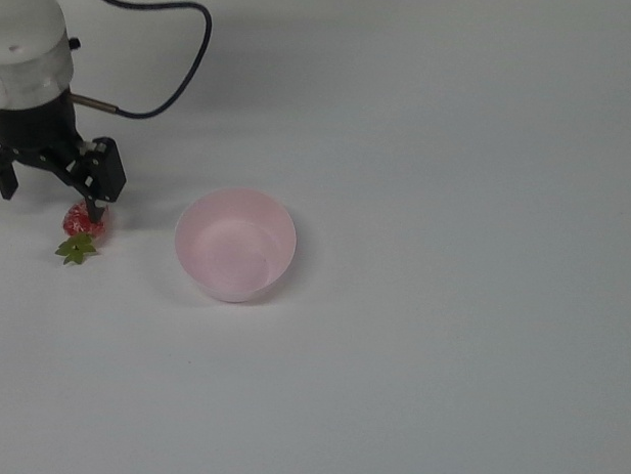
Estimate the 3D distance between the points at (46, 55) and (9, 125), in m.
0.082
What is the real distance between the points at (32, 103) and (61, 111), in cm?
4.1
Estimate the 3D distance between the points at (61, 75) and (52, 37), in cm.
3.9
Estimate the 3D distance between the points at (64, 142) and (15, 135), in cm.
4.7
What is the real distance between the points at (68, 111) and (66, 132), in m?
0.022
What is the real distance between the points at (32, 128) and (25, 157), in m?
0.077
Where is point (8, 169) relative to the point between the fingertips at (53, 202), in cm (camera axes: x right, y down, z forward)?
-3.9, -3.0, -1.5
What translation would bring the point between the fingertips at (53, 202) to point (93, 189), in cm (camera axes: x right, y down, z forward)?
5.1, -0.7, -5.1
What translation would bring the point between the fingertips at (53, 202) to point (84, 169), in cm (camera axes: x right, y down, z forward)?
4.4, -2.5, -5.5
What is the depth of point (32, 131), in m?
0.759
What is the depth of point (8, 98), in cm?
71.8
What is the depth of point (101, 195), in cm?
84.9
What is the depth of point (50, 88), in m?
0.727
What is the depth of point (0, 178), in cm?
86.6
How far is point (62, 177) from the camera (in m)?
0.825
